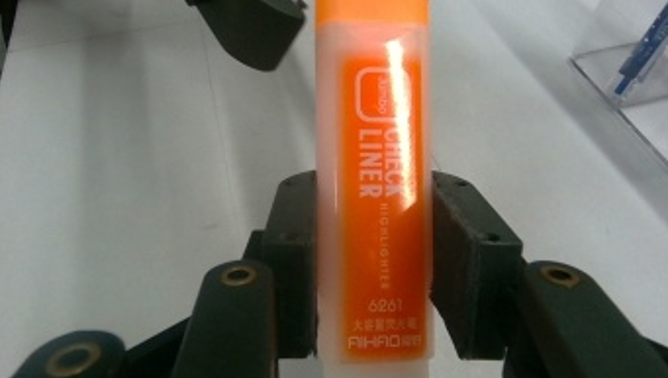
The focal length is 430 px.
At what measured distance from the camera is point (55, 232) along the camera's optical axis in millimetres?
174

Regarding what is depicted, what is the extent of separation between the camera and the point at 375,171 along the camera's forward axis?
0.264ft

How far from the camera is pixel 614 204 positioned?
182 mm

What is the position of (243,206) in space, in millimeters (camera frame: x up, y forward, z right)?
(-7, 181, -38)

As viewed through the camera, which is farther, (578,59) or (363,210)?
(578,59)

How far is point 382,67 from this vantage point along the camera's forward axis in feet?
0.264

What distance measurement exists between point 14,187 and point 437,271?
192 mm

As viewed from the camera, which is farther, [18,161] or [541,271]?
[18,161]

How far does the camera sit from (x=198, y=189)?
0.186 m

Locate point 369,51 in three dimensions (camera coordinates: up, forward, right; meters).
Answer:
(0.026, 0.080, 0.007)

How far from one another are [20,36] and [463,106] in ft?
0.828

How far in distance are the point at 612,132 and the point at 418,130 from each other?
17.1 centimetres

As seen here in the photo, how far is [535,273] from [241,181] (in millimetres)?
142

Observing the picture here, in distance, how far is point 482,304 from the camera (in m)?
0.071

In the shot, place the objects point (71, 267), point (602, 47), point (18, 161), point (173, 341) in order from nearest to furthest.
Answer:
point (173, 341) → point (71, 267) → point (18, 161) → point (602, 47)

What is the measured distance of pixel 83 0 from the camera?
10.32 inches

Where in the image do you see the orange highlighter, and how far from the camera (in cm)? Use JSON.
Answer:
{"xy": [371, 175], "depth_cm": 8.0}

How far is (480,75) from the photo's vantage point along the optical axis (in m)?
0.227
